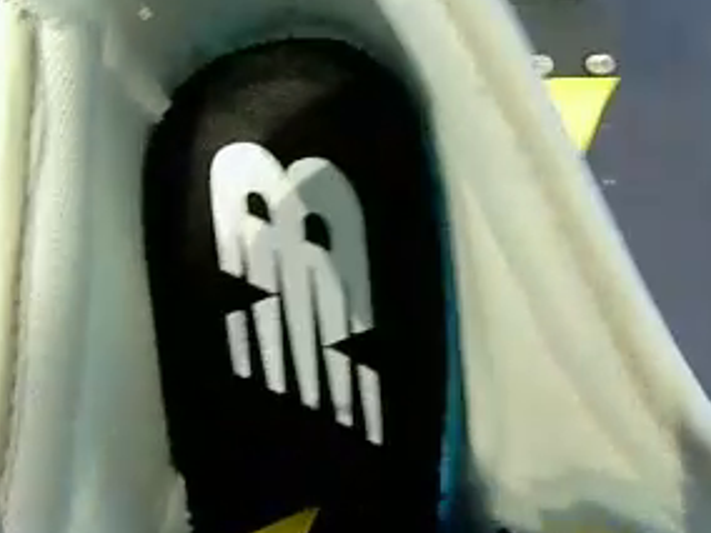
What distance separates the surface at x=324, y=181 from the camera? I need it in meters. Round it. The camera is 0.10 meters from the surface at x=324, y=181.
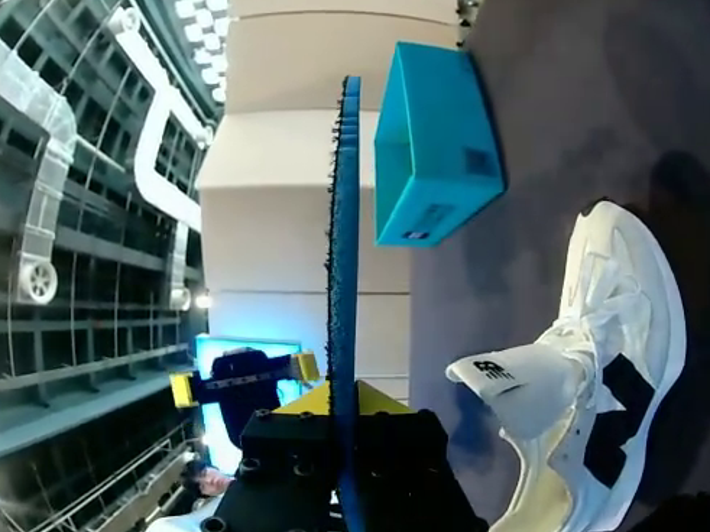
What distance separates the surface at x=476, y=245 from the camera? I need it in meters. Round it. The camera is 0.50 meters from the surface at x=476, y=245.
